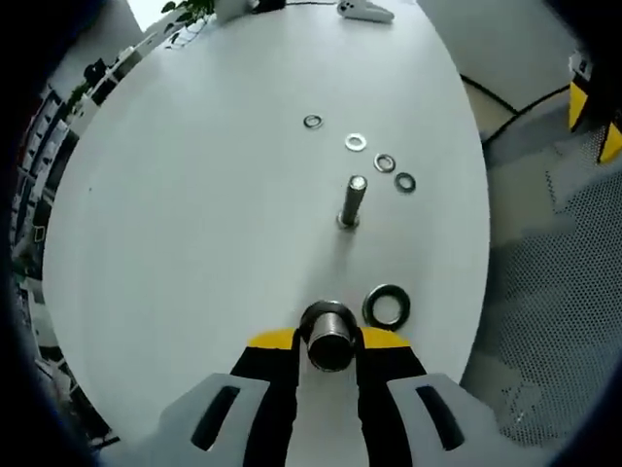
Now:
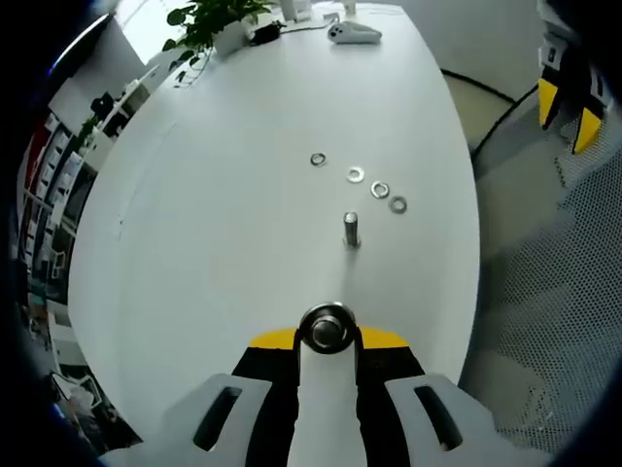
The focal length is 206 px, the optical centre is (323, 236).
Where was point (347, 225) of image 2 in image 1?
[350, 193]
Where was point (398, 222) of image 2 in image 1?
[404, 201]
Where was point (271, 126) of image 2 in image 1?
[264, 87]
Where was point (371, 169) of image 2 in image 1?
[374, 140]
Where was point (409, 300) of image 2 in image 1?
[411, 294]
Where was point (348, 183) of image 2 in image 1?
[347, 151]
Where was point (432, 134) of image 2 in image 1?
[443, 115]
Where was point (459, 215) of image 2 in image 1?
[468, 203]
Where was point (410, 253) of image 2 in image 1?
[415, 239]
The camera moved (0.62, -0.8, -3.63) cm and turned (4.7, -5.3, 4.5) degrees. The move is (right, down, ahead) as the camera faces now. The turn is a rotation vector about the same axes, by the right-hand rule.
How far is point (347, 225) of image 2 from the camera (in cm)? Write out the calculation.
Match in image 1: (350, 193)
Lens distortion: small
With the camera's turn undone = (350, 193) rotated by (-4.7, 5.3, -4.5) degrees = (366, 207)
Parallax in x = 366 - 347 = 19 px
Pixels from centre = 366 - 323 = 43 px
Depth = (focal length * move right - pixels from centre * move ahead) / parallax = (206 * 0.62 - 43 * (-3.63)) / 19 = (127.72 - (-156.09)) / 19 = 283.81 / 19 = 14.9 cm
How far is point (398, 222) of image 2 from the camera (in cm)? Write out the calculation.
Match in image 1: (404, 201)
Lens distortion: small
With the camera's turn undone = (404, 201) rotated by (-4.7, 5.3, -4.5) degrees = (423, 210)
Parallax in x = 423 - 398 = 25 px
Pixels from centre = 423 - 323 = 100 px
Depth = (focal length * move right - pixels from centre * move ahead) / parallax = (206 * 0.62 - 100 * (-3.63)) / 25 = (127.72 - (-363)) / 25 = 490.72 / 25 = 19.6 cm
